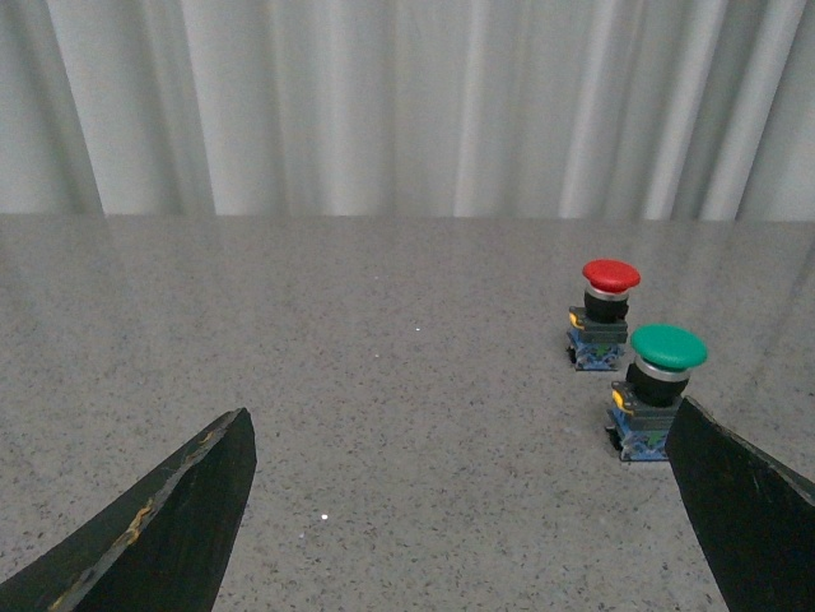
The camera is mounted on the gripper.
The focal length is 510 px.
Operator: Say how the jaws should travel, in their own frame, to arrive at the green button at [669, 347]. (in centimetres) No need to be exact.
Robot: right by 13 centimetres, down by 8 centimetres, forward by 15 centimetres
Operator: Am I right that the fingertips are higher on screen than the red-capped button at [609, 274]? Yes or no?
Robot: no
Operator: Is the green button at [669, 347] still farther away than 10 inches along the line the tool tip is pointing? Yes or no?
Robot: no
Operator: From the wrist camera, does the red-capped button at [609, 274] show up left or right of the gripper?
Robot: right
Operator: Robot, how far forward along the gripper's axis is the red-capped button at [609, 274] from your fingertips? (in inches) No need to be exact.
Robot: 9 inches
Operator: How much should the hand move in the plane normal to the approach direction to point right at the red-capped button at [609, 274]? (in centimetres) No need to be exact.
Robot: right by 13 centimetres, down by 8 centimetres
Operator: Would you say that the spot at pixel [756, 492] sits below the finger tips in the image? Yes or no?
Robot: yes
